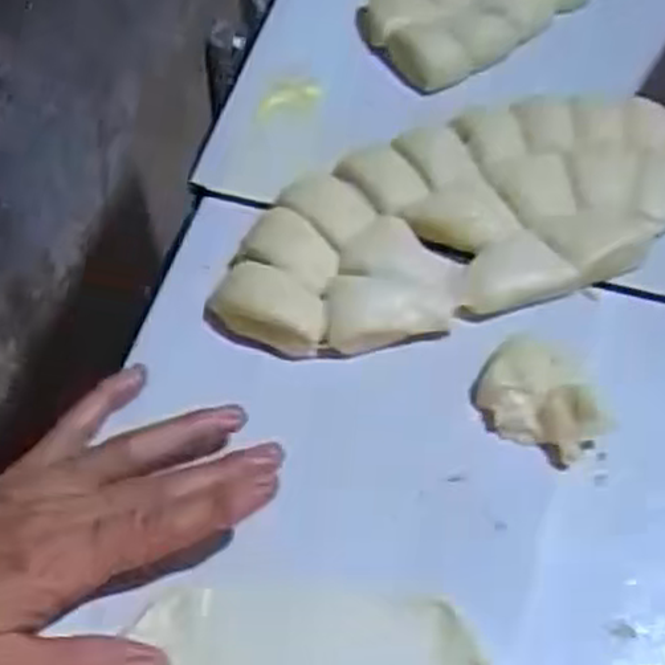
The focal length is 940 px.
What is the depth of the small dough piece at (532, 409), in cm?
41.9
